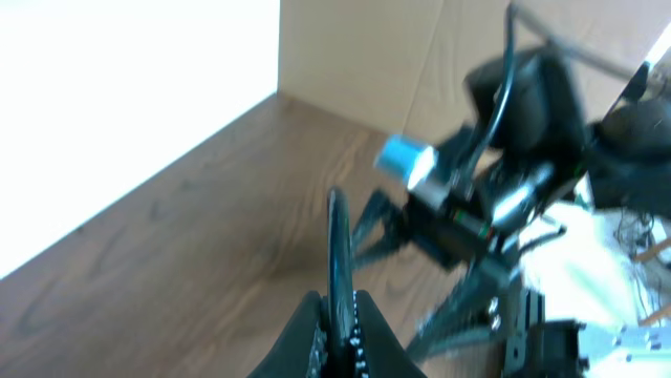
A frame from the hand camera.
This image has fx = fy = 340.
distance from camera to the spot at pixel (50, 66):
474 millimeters
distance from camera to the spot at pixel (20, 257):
538 millimeters
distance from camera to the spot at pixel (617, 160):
235 millimeters
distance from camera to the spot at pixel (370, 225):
288 millimeters
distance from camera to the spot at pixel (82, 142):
558 millimeters
